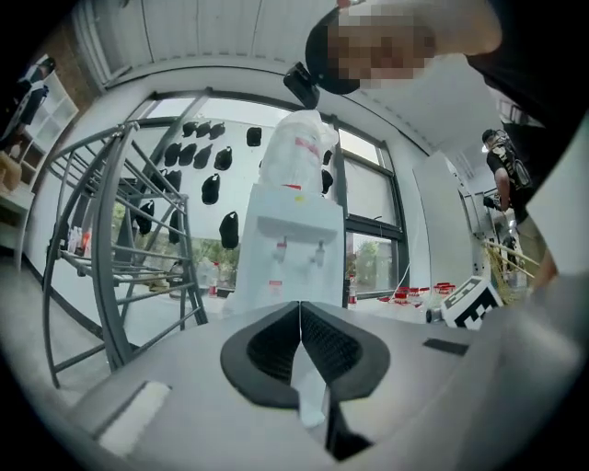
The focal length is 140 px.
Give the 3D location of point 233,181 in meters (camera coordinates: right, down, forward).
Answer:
(-0.502, -0.420, 1.018)

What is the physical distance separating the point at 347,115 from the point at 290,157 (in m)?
1.800

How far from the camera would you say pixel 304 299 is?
0.364 meters

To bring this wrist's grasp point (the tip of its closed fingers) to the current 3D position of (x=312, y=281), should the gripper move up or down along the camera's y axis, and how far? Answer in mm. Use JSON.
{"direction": "down", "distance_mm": 85}

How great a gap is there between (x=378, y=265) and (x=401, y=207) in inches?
30.36

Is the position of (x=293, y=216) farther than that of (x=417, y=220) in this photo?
No

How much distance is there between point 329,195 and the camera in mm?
1228

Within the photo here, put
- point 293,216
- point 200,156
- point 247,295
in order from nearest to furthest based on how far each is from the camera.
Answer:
point 247,295, point 293,216, point 200,156

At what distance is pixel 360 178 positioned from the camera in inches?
54.46

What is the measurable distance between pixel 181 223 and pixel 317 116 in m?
0.811

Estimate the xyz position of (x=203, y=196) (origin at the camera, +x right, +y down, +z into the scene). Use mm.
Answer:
(-702, -287, 928)

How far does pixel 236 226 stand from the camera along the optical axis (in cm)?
95.4

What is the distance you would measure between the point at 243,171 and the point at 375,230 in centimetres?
132.6

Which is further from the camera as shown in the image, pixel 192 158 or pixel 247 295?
pixel 192 158

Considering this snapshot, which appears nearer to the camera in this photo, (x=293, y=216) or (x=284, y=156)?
(x=293, y=216)

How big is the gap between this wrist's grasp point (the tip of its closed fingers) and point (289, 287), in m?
0.266

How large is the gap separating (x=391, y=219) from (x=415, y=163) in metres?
0.926

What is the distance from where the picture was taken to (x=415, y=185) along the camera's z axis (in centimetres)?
126.2

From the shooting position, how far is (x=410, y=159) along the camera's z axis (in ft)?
4.460

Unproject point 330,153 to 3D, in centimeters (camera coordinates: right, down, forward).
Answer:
(36.8, -85.6, 132.5)

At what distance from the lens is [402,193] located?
1429 mm

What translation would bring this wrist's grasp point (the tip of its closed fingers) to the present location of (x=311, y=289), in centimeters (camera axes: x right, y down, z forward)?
(3.6, 10.5, 26.9)

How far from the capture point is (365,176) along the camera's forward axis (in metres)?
1.425

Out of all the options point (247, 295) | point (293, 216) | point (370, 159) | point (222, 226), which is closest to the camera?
point (247, 295)

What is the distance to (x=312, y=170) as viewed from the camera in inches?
19.44

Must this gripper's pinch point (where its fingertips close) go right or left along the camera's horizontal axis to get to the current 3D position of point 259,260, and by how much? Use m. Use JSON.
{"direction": "left", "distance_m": 0.102}

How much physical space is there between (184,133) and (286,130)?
4.034 ft
